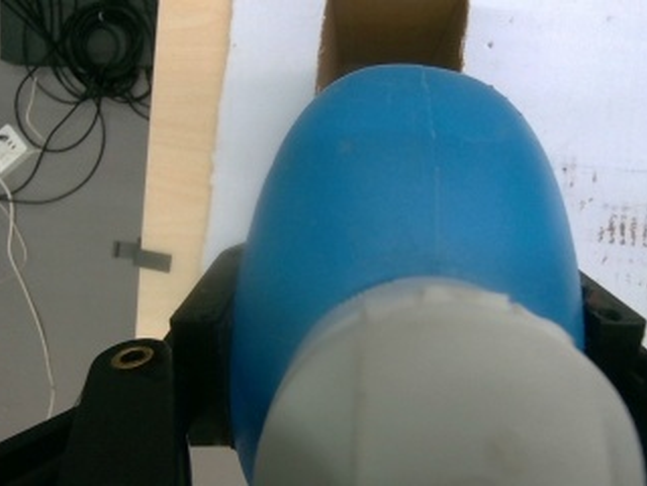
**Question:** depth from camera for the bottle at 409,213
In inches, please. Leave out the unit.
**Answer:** 3

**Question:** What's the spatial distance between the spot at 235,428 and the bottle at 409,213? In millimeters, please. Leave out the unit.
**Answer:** 54

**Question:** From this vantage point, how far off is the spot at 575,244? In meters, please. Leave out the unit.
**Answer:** 0.45

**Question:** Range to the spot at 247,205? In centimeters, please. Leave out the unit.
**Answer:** 49

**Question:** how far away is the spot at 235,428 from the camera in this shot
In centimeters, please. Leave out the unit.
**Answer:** 9

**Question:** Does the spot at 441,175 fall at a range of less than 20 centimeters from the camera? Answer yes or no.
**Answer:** Yes

